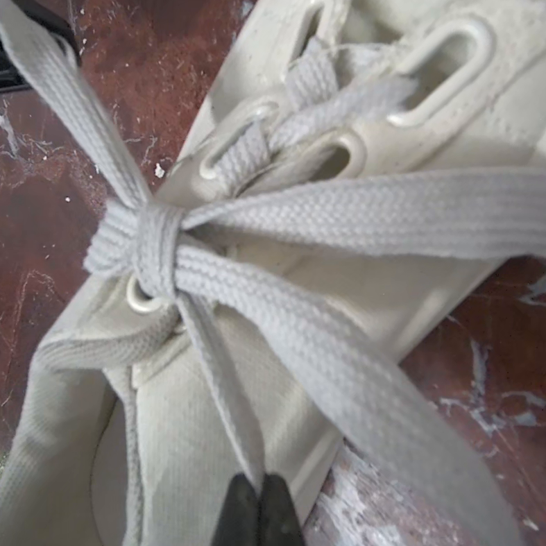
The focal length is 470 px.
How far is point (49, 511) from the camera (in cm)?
13.1
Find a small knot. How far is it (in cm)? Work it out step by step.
Position in the image: (159, 216)
Edge pixels: (151, 296), (162, 203)
Apparent size = √((162 - 151)² + (296 - 203)²) = 94 px
Actual size ≈ 1.8 cm
Depth = focal length · actual size / apparent size = 470 · 1.8 / 94 = 9.0 cm
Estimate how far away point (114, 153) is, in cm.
10.9
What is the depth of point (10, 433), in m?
0.26
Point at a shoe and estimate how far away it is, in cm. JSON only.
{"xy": [451, 46], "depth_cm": 9.4}
